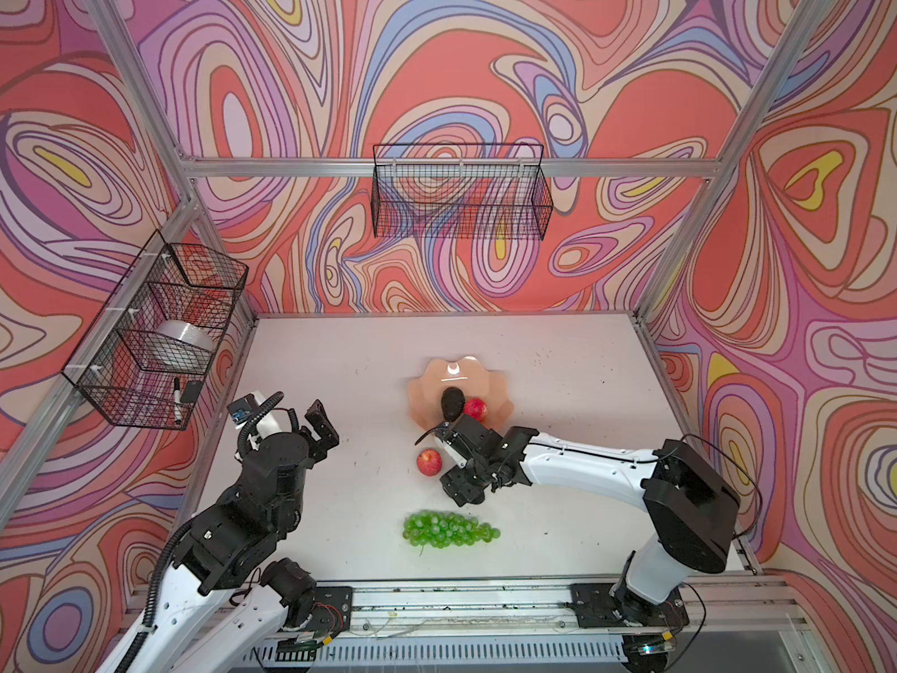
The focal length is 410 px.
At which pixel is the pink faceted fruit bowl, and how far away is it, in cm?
(425, 390), 102.1 cm
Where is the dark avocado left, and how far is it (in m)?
(452, 400), 0.987 m
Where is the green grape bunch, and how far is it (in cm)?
(422, 529), 80.3 cm
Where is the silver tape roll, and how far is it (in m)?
(198, 336), 0.748 m
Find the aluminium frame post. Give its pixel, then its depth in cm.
(717, 180), 93.4 cm
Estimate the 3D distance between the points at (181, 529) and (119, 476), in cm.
39.5
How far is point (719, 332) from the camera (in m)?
0.949
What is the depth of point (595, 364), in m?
1.126
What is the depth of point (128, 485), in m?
0.767
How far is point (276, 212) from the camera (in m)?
1.019
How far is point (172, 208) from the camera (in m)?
0.909
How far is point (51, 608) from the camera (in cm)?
59.9
